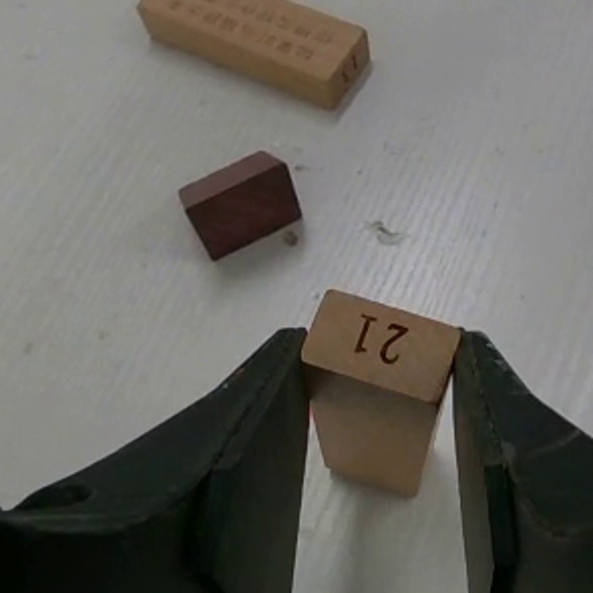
Input: In top-left-origin pixel coordinates, would checking whether the y of the small dark reddish-brown wooden block at (246,202) is below the y of the light tan block at (272,41) numerically return true?
Output: no
Input: Which way, right or left, should the view swing so the shot moves off the small dark reddish-brown wooden block at (246,202) and onto the numbered tan block at (378,362)?
Output: right
Input: If depth is the z coordinate along the optical axis, pointing away from the lens, is the depth of the numbered tan block at (378,362) higher than that of the light tan block at (272,41)?
Output: no
Input: From the camera, which is not to the left of the other, the small dark reddish-brown wooden block at (246,202) or the numbered tan block at (378,362)?
Output: the numbered tan block
Input: In top-left-origin pixel coordinates, is the y of the small dark reddish-brown wooden block at (246,202) minus the y of the numbered tan block at (378,362) positive or negative?
Output: negative
